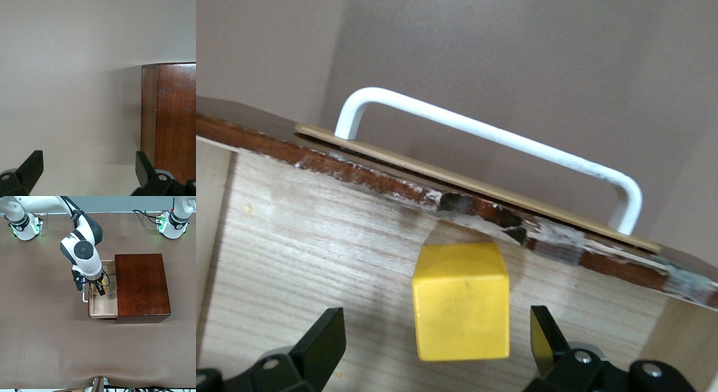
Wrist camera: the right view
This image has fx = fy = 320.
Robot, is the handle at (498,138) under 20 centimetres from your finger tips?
Yes
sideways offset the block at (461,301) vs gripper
1.2 centimetres right, more or less.
